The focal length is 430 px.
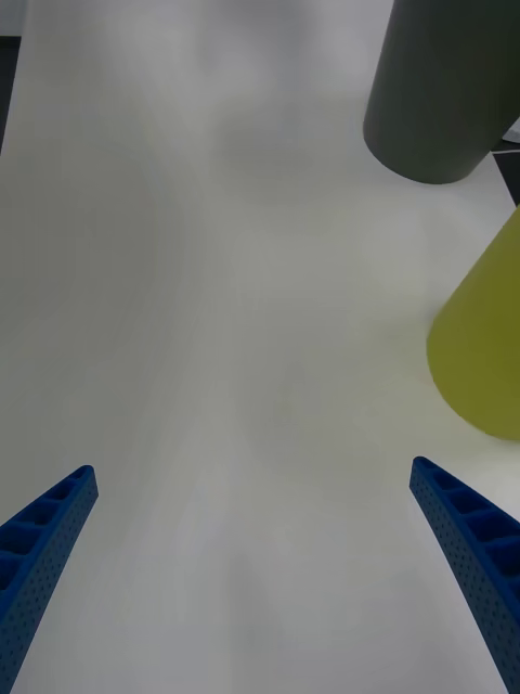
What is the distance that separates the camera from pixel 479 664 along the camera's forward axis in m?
0.312

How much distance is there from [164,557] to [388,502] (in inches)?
7.34

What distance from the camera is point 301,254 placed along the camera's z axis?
1.509ft

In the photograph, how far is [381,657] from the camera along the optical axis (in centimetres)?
30.8

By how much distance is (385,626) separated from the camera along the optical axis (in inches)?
12.47

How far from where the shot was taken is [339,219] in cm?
48.7

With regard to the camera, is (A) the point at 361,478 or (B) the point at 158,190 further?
(B) the point at 158,190

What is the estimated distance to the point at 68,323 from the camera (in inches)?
15.21

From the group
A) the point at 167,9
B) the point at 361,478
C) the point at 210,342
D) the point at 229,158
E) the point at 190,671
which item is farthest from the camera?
the point at 167,9

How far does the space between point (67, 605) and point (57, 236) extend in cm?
32.6

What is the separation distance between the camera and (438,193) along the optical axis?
0.522 meters

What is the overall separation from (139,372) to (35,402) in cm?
8.8

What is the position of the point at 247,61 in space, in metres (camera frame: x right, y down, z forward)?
(-0.012, -0.407, 0.592)

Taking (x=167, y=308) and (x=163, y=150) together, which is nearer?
(x=167, y=308)

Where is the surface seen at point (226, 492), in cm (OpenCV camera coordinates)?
(-2.3, 11.6, 34.7)

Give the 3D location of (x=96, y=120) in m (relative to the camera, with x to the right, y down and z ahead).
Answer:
(-0.188, -0.271, 0.498)

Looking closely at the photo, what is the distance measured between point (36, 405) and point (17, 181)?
24.9 centimetres

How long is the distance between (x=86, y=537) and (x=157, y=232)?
295 millimetres

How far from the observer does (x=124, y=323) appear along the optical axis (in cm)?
39.6

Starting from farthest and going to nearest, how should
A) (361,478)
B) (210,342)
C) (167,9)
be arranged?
(167,9)
(210,342)
(361,478)

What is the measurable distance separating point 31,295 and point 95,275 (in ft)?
0.196

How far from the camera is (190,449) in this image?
1.174 ft

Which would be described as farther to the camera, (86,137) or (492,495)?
(86,137)
